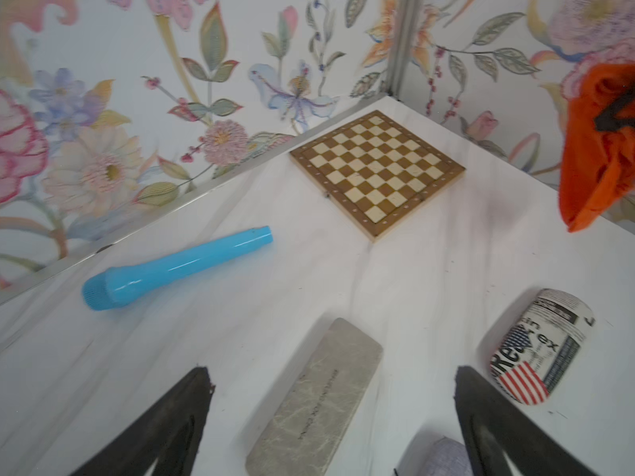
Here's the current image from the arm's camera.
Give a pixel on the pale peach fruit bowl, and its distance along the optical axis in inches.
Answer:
no pale peach fruit bowl in this image
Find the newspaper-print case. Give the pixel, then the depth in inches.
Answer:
(541, 346), 11.5 in
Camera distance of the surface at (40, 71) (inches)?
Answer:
roughly 12.2 in
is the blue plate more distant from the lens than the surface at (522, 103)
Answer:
no blue plate visible
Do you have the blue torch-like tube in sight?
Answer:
yes
